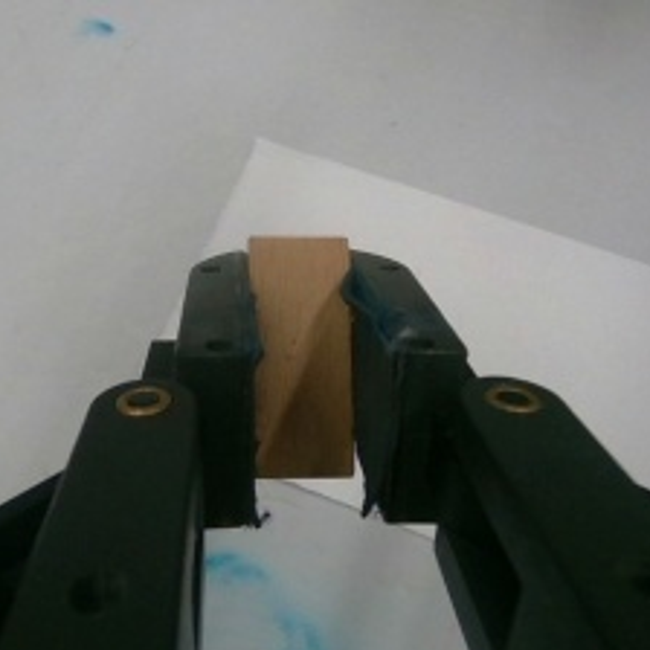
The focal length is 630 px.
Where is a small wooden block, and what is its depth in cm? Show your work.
Location: (303, 311)
Edges: (298, 238), (306, 478)
Apparent size = √((306 − 298)² + (478 − 238)²) = 240 px
Real size ≈ 4.0 cm
Distance = focal length × real size / apparent size = 630 × 4.0 / 240 = 10.5 cm
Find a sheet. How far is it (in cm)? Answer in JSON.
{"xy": [544, 311], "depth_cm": 18.7}
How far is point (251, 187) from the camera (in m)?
0.203
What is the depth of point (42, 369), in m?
0.188
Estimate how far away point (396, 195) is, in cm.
20.0
